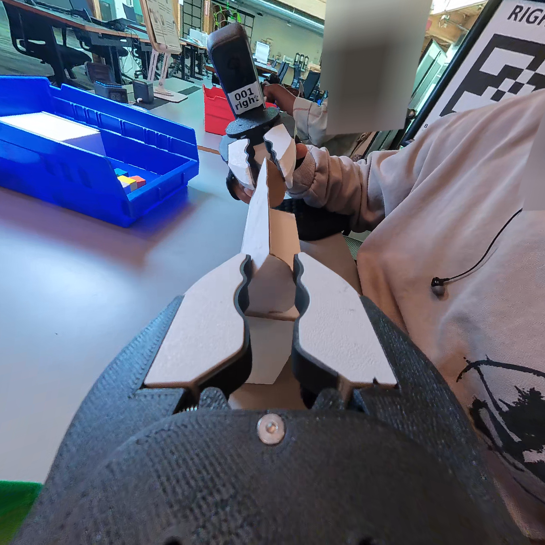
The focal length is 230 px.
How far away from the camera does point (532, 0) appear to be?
424 mm

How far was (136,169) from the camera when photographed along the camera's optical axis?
17.96 inches

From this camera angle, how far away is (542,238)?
215 millimetres

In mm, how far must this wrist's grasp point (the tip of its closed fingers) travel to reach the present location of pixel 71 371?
195

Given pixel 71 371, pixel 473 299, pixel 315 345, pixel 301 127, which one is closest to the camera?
pixel 315 345

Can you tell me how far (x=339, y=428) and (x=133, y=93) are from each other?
1192 millimetres

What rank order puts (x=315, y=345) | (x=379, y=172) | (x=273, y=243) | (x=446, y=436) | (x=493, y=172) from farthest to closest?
1. (x=379, y=172)
2. (x=493, y=172)
3. (x=273, y=243)
4. (x=315, y=345)
5. (x=446, y=436)

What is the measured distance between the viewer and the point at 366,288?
0.356 meters

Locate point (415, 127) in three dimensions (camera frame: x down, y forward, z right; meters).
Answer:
(-0.386, 0.611, 0.383)

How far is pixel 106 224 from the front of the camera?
326 millimetres

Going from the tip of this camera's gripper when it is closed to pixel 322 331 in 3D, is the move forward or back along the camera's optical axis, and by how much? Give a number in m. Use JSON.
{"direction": "back", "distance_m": 0.066}

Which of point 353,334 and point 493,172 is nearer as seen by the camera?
point 353,334

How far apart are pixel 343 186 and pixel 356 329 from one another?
425 millimetres

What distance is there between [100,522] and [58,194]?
1.329 feet

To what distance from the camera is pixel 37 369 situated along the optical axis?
18.4 centimetres

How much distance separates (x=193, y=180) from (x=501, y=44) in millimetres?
695

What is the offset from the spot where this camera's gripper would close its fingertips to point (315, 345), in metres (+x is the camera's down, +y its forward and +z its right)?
(0.033, -0.071, 0.014)

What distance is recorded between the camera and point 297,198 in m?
0.503

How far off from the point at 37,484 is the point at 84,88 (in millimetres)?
3858

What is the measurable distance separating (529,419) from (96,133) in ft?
2.239

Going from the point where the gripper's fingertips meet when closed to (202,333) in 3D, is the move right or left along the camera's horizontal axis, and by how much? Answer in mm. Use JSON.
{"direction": "left", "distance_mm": 23}

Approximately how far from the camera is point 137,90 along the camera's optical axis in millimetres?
777

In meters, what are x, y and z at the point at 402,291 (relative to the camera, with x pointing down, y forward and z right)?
(0.028, 0.324, 0.184)

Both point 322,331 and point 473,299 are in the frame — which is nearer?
point 322,331

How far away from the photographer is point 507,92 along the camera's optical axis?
48.0cm

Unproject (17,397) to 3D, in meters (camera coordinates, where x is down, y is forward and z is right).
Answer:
(0.092, 0.169, -0.188)

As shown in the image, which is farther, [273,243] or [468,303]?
[468,303]
